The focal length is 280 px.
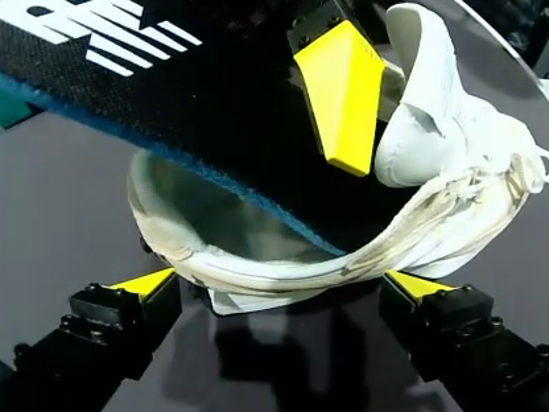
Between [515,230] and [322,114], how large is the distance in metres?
0.229

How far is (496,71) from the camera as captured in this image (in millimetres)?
258

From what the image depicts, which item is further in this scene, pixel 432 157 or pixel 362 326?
pixel 362 326

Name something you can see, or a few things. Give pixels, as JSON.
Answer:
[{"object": "shoe", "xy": [434, 163]}]

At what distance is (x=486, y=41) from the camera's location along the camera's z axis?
0.291 metres

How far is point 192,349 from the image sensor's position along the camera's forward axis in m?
0.174

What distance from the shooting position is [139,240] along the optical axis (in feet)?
0.698

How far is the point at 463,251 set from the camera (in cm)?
14.4

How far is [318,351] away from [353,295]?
4.6 cm

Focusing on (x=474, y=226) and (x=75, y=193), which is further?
(x=75, y=193)

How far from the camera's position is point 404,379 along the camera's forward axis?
14.9 cm

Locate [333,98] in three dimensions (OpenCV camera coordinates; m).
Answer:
(0.016, -0.029, 0.070)

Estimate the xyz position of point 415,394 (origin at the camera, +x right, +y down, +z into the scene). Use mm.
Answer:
(92, 134, 143)

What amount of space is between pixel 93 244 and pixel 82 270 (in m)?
0.026

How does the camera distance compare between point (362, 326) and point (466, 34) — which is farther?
point (466, 34)

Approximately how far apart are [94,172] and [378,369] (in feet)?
1.011

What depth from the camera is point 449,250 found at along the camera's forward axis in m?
0.130

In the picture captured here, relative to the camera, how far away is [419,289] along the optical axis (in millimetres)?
87
